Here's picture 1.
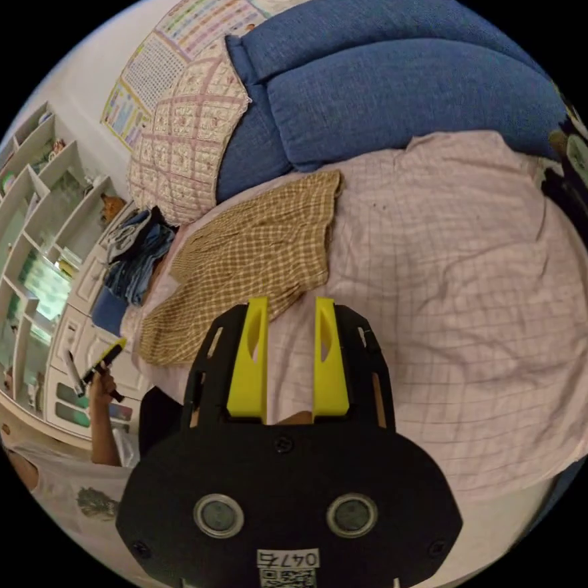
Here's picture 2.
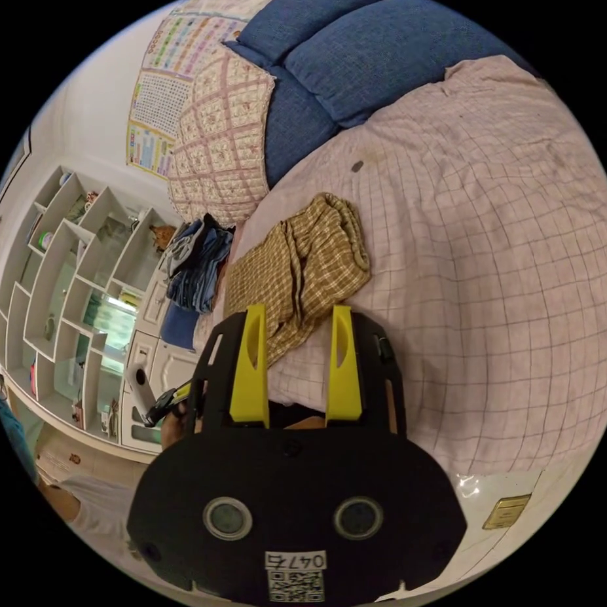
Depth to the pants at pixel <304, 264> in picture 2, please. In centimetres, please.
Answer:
Roughly 21.7 cm.
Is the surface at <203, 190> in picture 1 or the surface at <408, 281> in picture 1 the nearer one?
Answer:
The surface at <408, 281> in picture 1.
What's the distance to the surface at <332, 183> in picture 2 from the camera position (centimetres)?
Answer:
Roughly 30.9 cm.
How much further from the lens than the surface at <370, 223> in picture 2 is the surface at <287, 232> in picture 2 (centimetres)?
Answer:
Roughly 7.3 cm.
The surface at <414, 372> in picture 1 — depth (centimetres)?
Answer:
Roughly 14.7 cm.
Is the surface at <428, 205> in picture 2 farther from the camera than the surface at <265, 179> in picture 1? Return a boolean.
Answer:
False
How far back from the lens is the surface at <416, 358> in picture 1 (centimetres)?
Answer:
Roughly 15.2 cm.
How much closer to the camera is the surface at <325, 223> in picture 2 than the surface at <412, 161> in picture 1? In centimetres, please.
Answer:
8.8 cm.
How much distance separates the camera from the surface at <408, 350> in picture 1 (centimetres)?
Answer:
Roughly 16.0 cm.
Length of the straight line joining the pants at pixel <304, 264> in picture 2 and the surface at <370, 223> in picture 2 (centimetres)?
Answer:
Roughly 9.4 cm.
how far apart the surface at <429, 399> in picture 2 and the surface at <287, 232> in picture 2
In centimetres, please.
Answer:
Roughly 27.2 cm.
